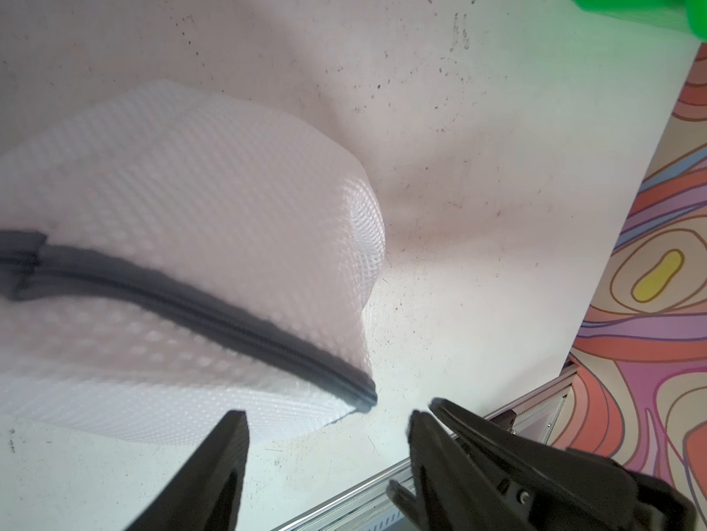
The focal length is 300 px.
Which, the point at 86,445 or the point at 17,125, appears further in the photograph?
the point at 86,445

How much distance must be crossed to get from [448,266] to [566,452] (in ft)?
0.60

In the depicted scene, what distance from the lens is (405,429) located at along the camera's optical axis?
0.39 metres

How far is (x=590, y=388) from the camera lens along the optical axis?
25.28 inches

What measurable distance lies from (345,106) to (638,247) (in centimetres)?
60.6

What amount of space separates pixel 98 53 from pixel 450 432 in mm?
268

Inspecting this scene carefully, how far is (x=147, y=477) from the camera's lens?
219 mm

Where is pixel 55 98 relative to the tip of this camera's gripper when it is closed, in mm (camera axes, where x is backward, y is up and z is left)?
(-26, 121, 127)

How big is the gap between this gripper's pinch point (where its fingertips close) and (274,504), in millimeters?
298

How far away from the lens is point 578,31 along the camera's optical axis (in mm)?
287

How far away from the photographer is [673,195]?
0.51m

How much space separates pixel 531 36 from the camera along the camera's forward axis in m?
0.26

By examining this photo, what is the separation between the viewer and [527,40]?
259 millimetres

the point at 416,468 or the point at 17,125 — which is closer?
the point at 416,468

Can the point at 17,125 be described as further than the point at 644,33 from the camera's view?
No

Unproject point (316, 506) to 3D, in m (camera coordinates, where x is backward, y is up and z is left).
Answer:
(-0.354, -0.269, 0.046)

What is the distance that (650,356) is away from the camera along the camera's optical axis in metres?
0.56

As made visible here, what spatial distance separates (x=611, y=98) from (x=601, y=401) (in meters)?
0.54

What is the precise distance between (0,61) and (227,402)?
0.16 meters

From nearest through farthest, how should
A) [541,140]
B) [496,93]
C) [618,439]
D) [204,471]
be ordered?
[204,471] < [496,93] < [541,140] < [618,439]

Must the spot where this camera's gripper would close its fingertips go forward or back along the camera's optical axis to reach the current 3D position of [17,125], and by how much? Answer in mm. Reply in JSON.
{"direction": "forward", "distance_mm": 23}

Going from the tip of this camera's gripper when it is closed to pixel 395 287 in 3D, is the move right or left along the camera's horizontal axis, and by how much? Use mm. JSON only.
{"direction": "right", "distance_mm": 47}

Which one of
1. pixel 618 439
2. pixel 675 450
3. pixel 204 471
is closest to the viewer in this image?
pixel 204 471

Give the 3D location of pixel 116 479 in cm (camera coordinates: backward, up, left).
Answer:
(-20.6, -14.9, 17.7)

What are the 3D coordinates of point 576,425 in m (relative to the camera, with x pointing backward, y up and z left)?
(-0.674, -0.315, -0.464)

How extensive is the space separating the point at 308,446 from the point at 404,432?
0.479 ft

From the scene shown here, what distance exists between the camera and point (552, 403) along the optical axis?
2.120 ft
